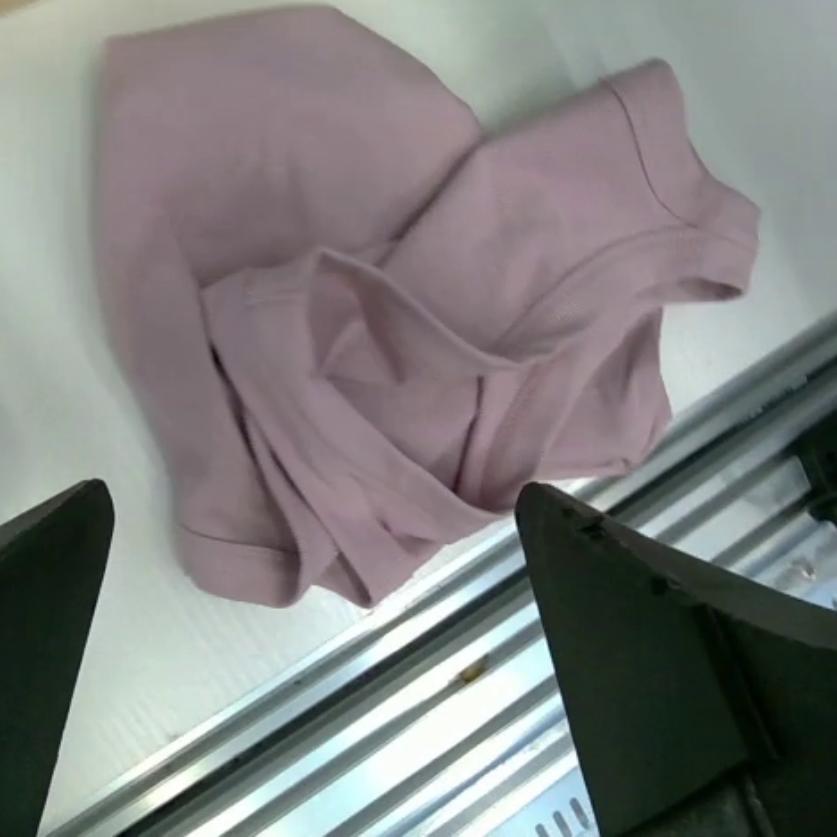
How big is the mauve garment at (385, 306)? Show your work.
Actual span ≈ 25.4 cm
Edge pixels: (106, 306), (661, 306)
Apparent span = 661 - 106 = 555 px
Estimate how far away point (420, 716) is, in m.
0.33
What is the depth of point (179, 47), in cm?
27.2
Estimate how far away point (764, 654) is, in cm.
7.0
